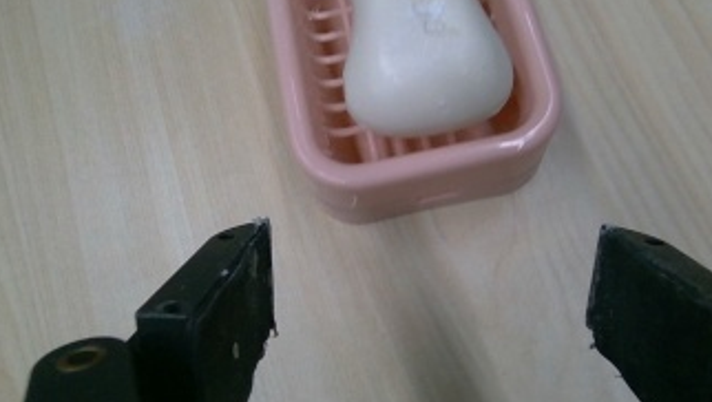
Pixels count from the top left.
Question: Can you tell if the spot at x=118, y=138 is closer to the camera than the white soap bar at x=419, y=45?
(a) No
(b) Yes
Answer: (a)

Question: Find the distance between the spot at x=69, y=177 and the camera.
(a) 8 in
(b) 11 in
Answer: (a)

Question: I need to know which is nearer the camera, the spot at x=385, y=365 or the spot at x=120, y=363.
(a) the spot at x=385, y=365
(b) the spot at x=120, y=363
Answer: (b)

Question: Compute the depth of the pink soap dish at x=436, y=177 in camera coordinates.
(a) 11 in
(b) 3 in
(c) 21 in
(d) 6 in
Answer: (d)

